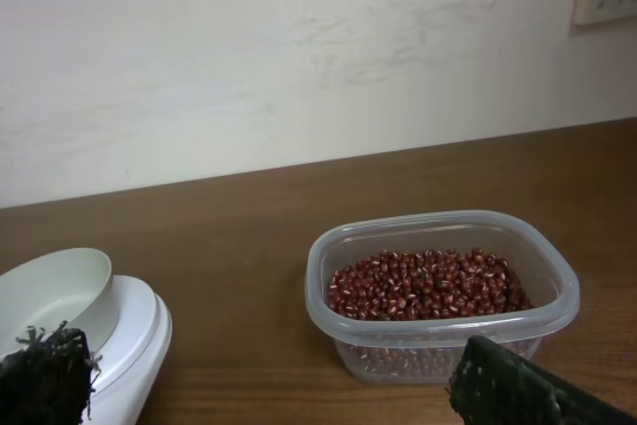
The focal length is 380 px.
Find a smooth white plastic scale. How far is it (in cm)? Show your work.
Location: (133, 350)
Endpoints: (101, 348), (161, 361)
Span in pixels = sqrt((161 - 101)^2 + (361 - 348)^2) = 61 px
Physical span: about 4.6 cm
Depth = focal length * physical span / span in pixels = 380 * 4.6 / 61 = 28.7 cm
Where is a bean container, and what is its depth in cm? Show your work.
Location: (393, 352)
Endpoints: (308, 311), (577, 281)
Span in pixels = sqrt((577 - 308)^2 + (311 - 281)^2) = 271 px
Physical span: about 15.7 cm
Depth = focal length * physical span / span in pixels = 380 * 15.7 / 271 = 22.0 cm
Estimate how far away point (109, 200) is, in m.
0.65
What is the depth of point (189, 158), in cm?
63.5
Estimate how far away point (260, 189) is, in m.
0.57
